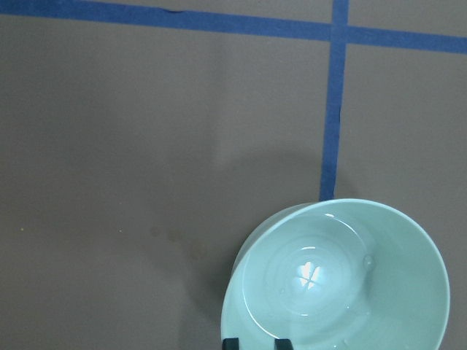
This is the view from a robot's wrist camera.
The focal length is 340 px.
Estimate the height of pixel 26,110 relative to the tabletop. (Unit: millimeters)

around 0 mm

